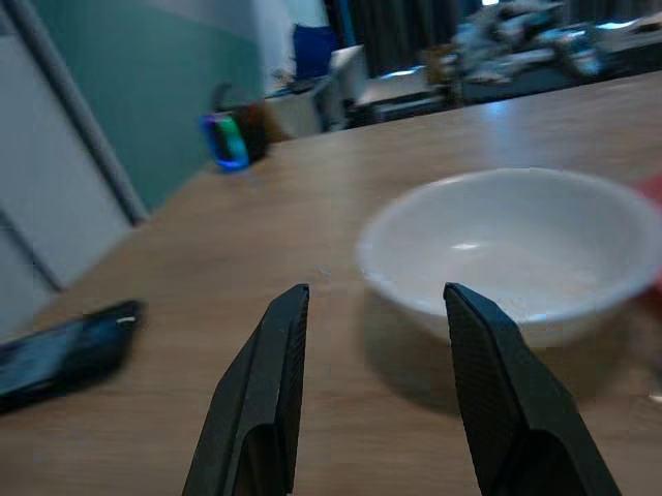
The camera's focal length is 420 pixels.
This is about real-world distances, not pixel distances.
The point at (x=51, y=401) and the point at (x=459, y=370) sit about 11 inches from each other.
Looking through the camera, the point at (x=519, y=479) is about 3 inches away.
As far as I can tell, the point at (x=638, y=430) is 7 inches from the camera.
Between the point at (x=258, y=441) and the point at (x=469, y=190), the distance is 10 inches.
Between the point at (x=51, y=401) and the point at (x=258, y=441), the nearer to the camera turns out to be the point at (x=258, y=441).
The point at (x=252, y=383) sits 3 inches from the camera.
